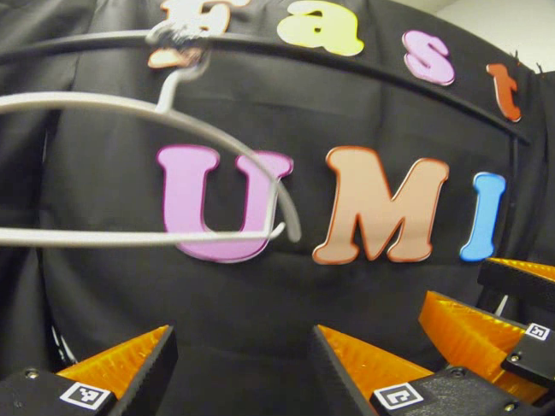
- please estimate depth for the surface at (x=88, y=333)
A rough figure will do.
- 525 mm
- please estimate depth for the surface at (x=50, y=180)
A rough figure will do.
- 481 mm
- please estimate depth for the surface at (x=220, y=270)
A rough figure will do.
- 591 mm
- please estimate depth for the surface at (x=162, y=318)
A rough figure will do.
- 571 mm
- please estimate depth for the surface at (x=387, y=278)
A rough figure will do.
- 643 mm
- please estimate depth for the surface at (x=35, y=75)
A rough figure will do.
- 395 mm
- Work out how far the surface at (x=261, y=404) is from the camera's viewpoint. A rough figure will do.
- 612 mm
